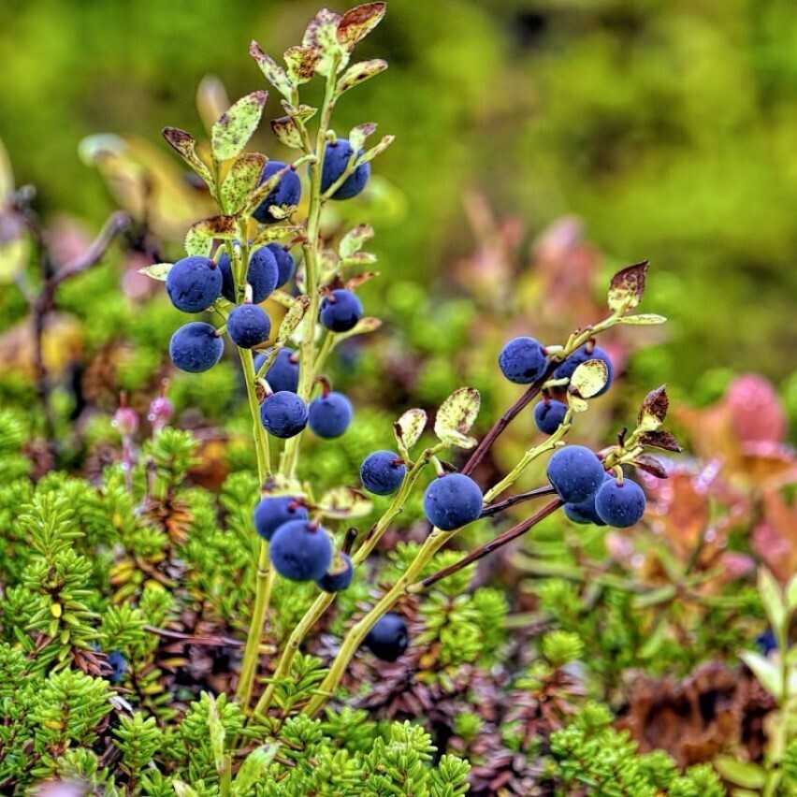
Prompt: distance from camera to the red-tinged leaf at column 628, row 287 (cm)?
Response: 24.3 cm.

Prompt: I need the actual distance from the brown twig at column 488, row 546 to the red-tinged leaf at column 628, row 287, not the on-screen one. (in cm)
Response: 4.4 cm.

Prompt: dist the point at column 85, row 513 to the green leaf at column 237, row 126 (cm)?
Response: 8.4 cm.

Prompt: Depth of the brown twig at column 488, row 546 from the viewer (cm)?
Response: 24.7 cm.

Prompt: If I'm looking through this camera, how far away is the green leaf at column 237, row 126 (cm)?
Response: 23.4 cm.

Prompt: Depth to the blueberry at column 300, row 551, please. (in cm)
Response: 22.0 cm.

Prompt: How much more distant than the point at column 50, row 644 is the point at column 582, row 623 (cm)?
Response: 7.4 cm.

